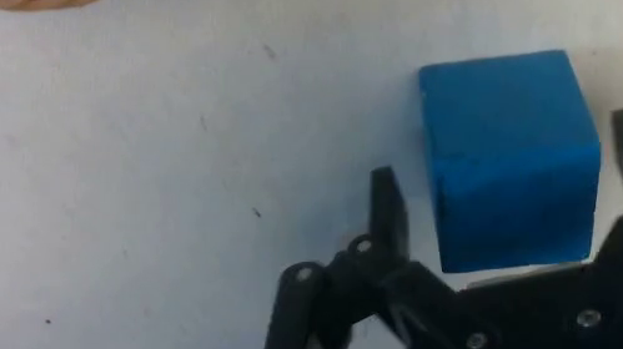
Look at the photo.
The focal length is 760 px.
[request] Toward which side of the image, left or right, must the blue block located at [515, 152] move to be horizontally centred?
(A) right
(B) left
[reply] B
[request] Is the blue block located at [515, 152] more than 7cm wide?
(A) No
(B) Yes
[reply] A
